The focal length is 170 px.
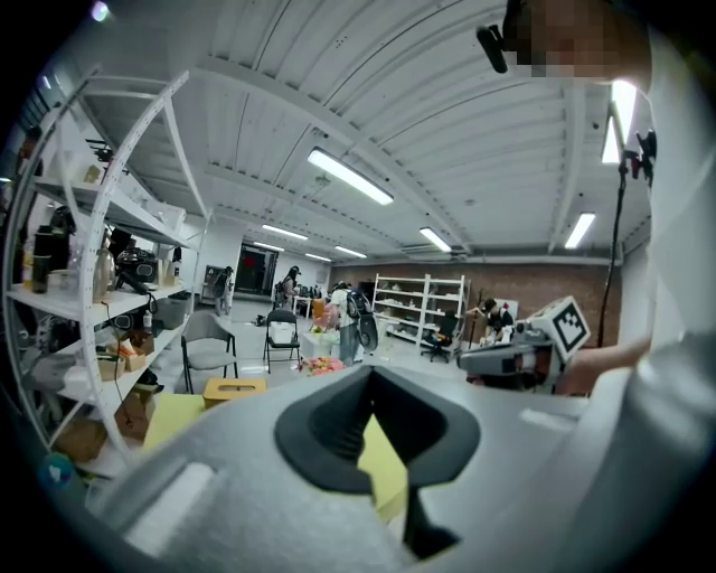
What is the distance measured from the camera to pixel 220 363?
113.4 cm

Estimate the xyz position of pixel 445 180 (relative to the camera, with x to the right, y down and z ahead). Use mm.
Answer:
(1080, -1450, 2017)

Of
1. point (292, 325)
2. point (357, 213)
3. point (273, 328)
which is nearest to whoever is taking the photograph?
point (273, 328)

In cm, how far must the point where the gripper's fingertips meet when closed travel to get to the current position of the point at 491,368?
17.7

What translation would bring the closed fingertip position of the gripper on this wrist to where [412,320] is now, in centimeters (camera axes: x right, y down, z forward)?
(131.4, 103.2, 481.1)

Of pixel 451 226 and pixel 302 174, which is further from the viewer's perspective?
pixel 451 226

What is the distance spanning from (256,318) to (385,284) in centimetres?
415.4

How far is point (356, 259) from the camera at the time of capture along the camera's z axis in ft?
18.96

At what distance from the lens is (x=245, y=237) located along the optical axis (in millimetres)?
4166

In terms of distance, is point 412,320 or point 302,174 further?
point 412,320

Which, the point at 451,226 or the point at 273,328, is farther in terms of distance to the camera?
the point at 451,226

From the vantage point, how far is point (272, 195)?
8.515ft

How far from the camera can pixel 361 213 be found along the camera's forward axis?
3.46 m

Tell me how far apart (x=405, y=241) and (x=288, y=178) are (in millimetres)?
3434

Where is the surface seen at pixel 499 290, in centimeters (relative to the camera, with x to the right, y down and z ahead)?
(329.2, 14.7, 361.8)

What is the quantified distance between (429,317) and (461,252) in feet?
6.63

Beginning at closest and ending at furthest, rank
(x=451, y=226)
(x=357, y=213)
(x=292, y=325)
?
(x=292, y=325), (x=451, y=226), (x=357, y=213)

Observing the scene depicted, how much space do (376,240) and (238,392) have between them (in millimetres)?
4384

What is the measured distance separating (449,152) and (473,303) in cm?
370.1

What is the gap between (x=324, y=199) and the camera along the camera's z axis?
3052mm

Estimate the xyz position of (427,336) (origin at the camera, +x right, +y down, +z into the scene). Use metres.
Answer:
(1.474, 1.282, 3.950)

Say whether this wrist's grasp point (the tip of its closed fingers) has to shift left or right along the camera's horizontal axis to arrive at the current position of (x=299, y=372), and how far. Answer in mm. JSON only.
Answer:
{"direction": "left", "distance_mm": 978}

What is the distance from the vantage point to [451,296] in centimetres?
408.5

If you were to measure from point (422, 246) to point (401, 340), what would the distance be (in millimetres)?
2776

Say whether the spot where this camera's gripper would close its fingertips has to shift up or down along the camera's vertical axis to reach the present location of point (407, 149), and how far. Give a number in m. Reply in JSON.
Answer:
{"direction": "up", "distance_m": 1.617}

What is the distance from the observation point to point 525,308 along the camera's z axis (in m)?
3.13

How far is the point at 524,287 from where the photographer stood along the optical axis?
10.543ft
